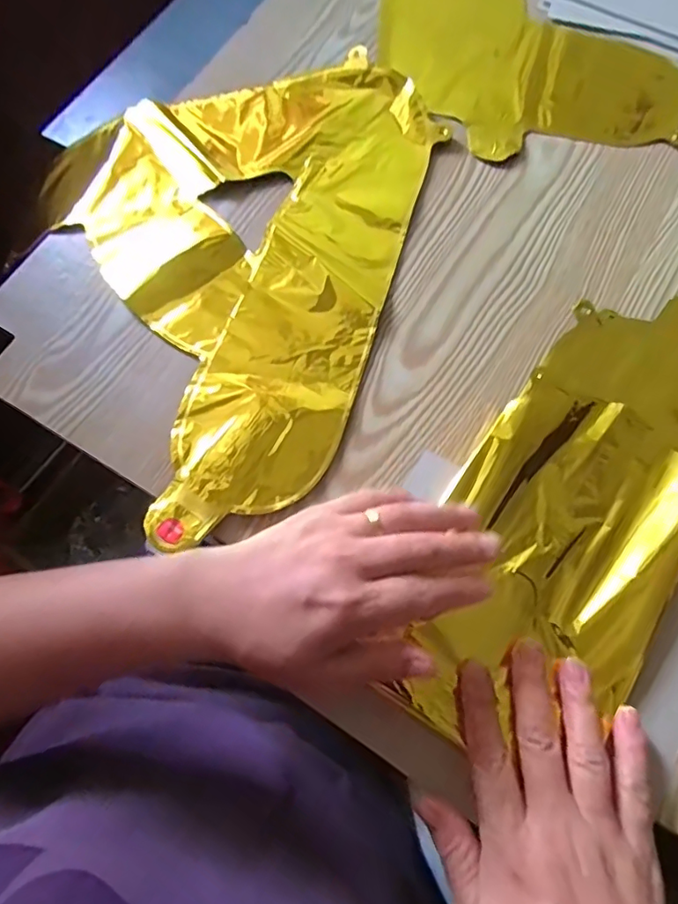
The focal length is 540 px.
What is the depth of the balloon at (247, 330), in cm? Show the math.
Edge pixels: (144, 99), (270, 513)
Physical size ≈ 31.9 cm
Size in pixels = √((270 − 144)² + (513 − 99)²) = 433 px
Depth = focal length × physical size / size in pixels = 540 × 31.9 / 433 = 39.8 cm
